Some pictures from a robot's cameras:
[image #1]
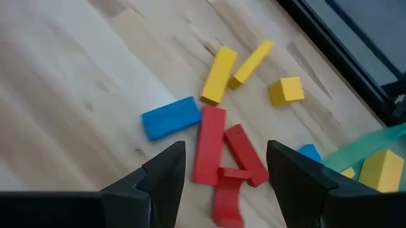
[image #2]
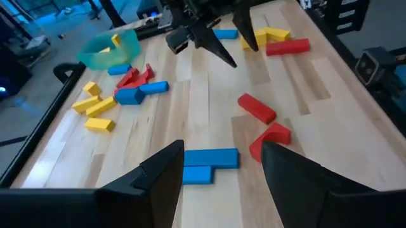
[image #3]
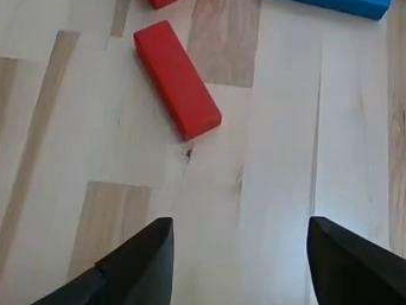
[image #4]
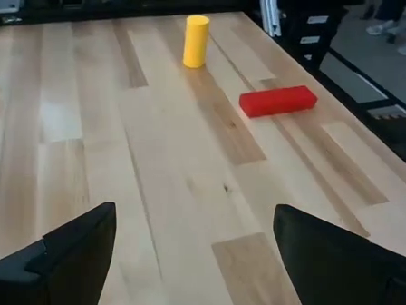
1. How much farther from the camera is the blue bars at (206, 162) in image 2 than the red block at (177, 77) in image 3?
94 millimetres
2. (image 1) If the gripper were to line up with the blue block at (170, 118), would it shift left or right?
left
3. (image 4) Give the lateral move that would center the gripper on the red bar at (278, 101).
117 millimetres to the right
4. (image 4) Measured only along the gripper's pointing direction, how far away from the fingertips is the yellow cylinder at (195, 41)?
317 millimetres
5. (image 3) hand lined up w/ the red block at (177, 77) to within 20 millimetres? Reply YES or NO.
NO
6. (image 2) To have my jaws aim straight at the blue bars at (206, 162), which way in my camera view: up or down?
down
